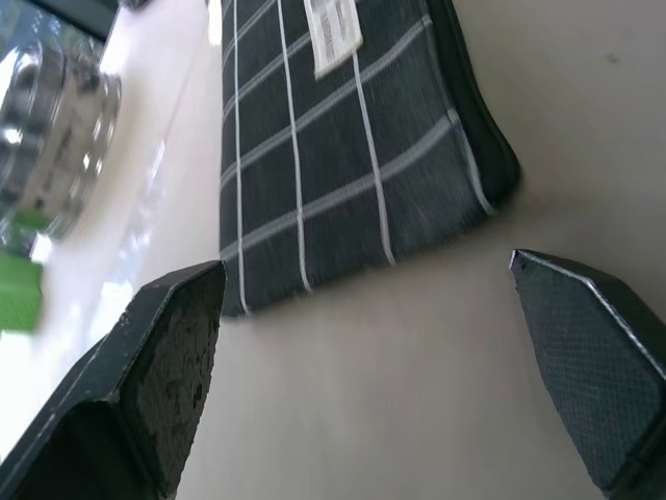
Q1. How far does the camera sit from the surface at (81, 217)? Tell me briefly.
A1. Looks like 41.1cm.

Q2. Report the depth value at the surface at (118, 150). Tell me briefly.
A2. 38.5cm.

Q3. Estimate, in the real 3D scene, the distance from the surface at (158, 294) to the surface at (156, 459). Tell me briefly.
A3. The distance is about 2.6cm.

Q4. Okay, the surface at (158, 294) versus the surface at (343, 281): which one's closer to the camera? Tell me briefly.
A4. The surface at (158, 294).

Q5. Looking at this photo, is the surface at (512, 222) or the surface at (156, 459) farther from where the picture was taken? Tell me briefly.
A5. I think the surface at (512, 222).

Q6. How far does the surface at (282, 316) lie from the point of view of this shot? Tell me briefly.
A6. It's 15.4cm away.

